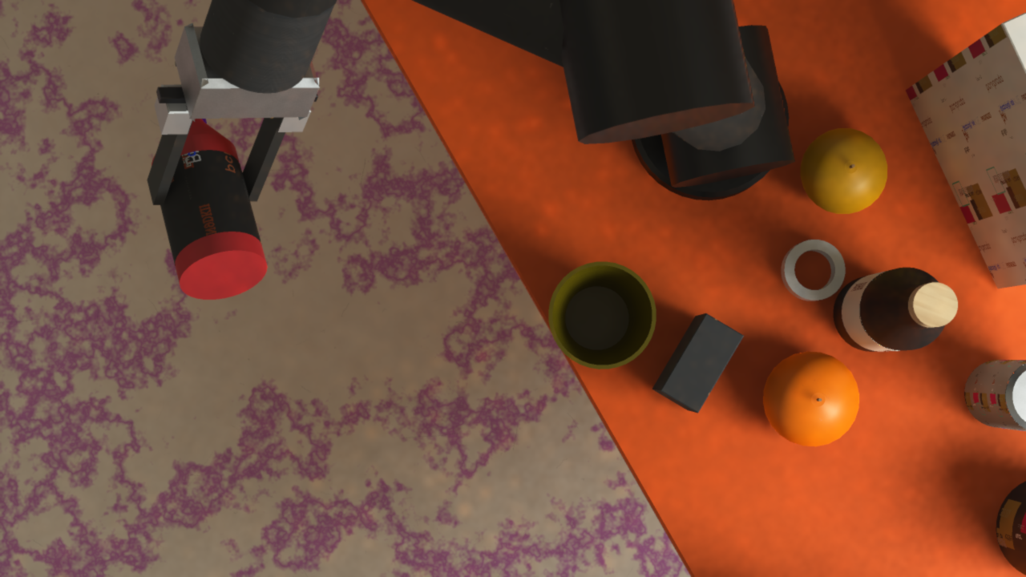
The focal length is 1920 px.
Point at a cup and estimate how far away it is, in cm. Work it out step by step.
Position in the image: (602, 315)
Opposite edges: (548, 315), (656, 315)
Size in the image = 656 − 548 = 108 px
Actual size ≈ 8.1 cm
Depth = focal length × actual size ÷ size in the image = 1920 × 8.1 ÷ 108 = 144.0 cm
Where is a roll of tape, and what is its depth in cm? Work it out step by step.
Position in the image: (834, 263)
Opposite edges: (784, 284), (841, 256)
Size in the image = √((841 − 784)² + (284 − 256)²) = 64 px
Actual size ≈ 5.0 cm
Depth = focal length × actual size ÷ size in the image = 1920 × 5.0 ÷ 64 = 150.0 cm
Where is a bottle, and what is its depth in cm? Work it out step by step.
Position in the image: (212, 219)
Opposite edges: (164, 220), (249, 198)
Size in the image = √((249 − 164)² + (220 − 198)²) = 88 px
Actual size ≈ 5.8 cm
Depth = focal length × actual size ÷ size in the image = 1920 × 5.8 ÷ 88 = 126.5 cm
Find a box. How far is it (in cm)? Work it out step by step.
Position in the image: (697, 362)
Opposite edges: (674, 401), (721, 322)
Size in the image = √((721 − 674)² + (401 − 322)²) = 92 px
Actual size ≈ 6.9 cm
Depth = focal length × actual size ÷ size in the image = 1920 × 6.9 ÷ 92 = 144.0 cm
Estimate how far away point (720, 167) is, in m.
1.383
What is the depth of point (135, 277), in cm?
242.8
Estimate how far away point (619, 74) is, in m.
0.958
